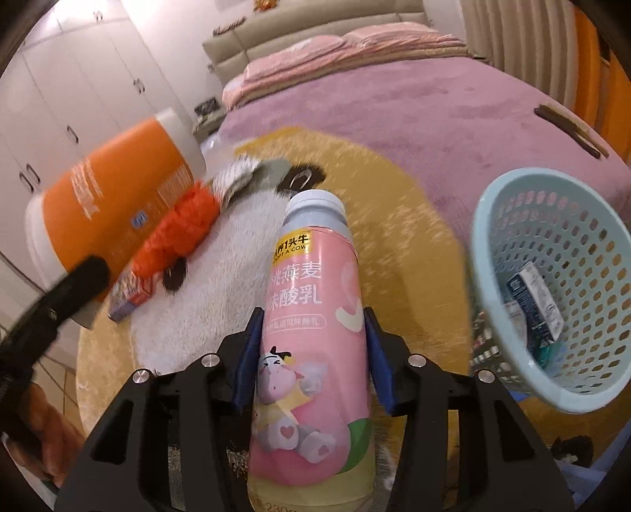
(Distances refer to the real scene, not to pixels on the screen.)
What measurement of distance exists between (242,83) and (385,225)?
1548 mm

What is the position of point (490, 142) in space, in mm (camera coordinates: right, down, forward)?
(457, -297, 457)

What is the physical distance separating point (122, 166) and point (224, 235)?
15.8 cm

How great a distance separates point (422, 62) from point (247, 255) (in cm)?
152.8

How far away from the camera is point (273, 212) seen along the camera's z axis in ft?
0.768

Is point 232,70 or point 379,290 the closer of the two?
point 379,290

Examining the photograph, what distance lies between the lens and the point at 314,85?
107.3 centimetres

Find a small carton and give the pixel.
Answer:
[534,303]

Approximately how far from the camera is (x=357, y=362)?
8.6 centimetres

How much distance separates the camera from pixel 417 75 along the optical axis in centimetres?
84.2

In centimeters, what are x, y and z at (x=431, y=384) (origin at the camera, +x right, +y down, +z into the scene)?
(3.7, 4.1, 6.3)

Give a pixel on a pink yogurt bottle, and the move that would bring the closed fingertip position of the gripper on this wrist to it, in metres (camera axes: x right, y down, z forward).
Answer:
(315, 347), offset (-0.001, -0.003, -0.044)

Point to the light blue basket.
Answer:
[548,275]

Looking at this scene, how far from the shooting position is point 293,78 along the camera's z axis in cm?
115.4

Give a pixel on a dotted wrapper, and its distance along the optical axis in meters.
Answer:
[236, 177], 0.250 meters

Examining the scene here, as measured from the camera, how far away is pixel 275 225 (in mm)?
222

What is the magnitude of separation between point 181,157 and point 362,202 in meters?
0.146

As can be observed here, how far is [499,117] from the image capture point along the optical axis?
50.9 centimetres

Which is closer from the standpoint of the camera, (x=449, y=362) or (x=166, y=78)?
(x=449, y=362)

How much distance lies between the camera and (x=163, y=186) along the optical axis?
10.5cm

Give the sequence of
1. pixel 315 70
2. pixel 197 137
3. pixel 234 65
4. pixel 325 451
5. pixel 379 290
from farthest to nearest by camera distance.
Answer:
pixel 197 137, pixel 234 65, pixel 315 70, pixel 379 290, pixel 325 451
